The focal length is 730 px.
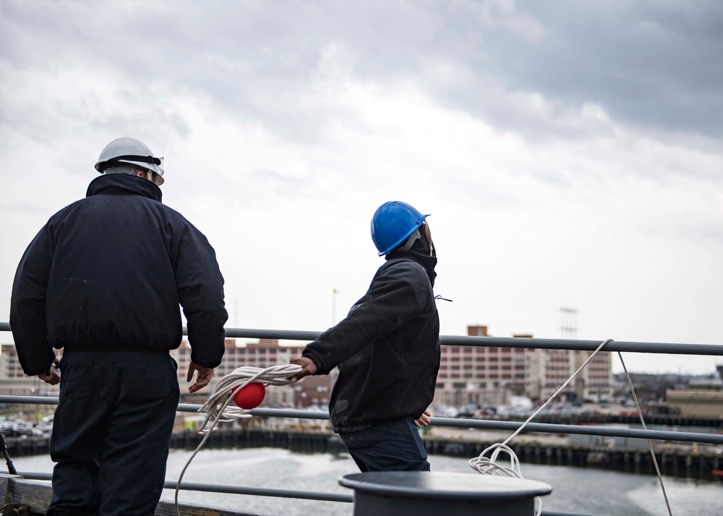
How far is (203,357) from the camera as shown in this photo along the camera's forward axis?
2.45 metres

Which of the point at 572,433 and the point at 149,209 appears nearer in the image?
the point at 149,209

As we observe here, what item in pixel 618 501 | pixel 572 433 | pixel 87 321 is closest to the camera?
pixel 87 321

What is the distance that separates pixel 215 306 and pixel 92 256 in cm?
42

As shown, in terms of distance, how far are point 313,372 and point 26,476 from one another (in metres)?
1.83

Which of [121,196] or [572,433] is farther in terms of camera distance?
[572,433]

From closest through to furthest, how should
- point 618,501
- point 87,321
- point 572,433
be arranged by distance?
point 87,321 < point 572,433 < point 618,501

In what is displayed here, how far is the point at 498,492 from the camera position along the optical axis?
1664 millimetres

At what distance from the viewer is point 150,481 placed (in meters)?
2.31

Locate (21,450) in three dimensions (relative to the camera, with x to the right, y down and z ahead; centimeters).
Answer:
(-3668, 2078, 7919)

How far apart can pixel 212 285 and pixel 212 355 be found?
0.24 metres

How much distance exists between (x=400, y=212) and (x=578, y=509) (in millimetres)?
59887

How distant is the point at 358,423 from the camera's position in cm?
237

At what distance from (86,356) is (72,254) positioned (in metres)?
0.34

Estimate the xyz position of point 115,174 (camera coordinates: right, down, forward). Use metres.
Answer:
(-0.85, -0.29, 2.54)

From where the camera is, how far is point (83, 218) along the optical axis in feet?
7.92

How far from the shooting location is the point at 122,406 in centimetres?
229

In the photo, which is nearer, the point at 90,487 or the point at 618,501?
the point at 90,487

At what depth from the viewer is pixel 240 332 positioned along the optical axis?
3279 mm

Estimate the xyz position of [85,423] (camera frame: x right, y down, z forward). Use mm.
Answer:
(-855, 512, 2277)

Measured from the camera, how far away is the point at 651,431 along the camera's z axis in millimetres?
2797

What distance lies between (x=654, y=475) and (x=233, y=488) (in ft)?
283

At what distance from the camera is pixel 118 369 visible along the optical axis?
2.28 meters
